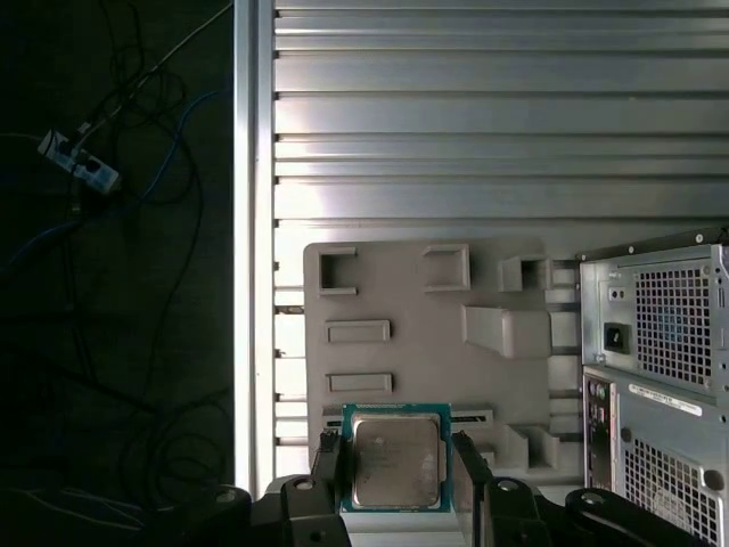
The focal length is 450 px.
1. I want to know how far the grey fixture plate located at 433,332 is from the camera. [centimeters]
around 40.5 cm
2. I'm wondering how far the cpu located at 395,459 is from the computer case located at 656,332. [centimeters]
around 27.1 cm
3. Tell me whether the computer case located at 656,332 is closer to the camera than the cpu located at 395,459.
no
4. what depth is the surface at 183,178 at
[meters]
around 1.263 m
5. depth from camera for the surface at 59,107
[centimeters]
around 127.2 cm
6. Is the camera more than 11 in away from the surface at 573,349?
yes
